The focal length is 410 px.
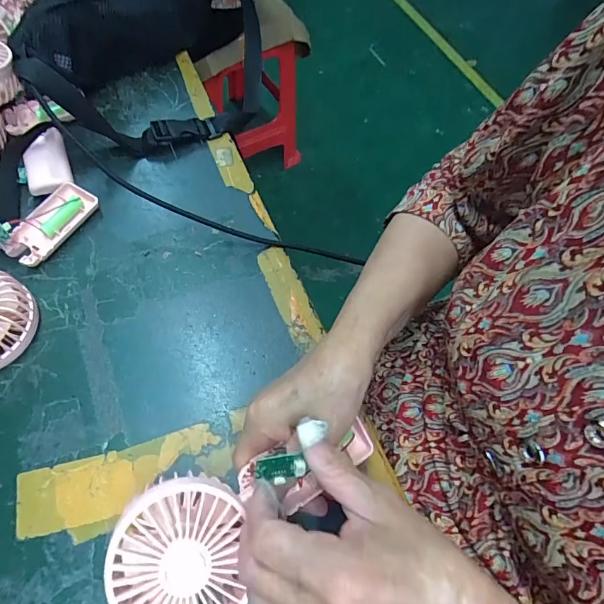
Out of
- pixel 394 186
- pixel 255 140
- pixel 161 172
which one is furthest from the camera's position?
pixel 394 186

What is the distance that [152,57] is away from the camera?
1.610 feet

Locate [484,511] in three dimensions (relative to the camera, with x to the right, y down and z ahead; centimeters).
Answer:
(11.6, 13.7, 29.3)

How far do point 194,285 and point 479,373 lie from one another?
240 millimetres

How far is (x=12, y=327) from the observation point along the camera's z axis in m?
0.301

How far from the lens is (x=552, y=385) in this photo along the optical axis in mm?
233

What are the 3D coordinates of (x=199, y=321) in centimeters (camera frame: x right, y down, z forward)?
(-9.4, 1.7, 35.7)

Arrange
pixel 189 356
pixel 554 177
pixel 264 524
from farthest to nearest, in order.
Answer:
pixel 189 356, pixel 554 177, pixel 264 524

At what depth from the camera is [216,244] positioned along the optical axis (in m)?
0.392

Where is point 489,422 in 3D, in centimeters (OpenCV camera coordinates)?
(11.0, 7.2, 26.8)

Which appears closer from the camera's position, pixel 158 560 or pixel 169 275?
pixel 158 560

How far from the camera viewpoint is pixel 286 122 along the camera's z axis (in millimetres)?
1285

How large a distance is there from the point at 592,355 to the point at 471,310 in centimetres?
6.9

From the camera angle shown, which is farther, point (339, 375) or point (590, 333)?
point (339, 375)

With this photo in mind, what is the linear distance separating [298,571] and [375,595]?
1.32 inches

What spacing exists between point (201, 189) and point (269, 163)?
1064 mm

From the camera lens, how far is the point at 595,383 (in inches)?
8.68

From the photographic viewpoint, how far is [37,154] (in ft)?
1.304

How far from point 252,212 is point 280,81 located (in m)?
0.980

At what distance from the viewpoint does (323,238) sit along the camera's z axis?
1364mm

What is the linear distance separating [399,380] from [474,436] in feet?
0.310

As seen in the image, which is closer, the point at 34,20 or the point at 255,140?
the point at 34,20

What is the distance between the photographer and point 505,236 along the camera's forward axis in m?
0.262
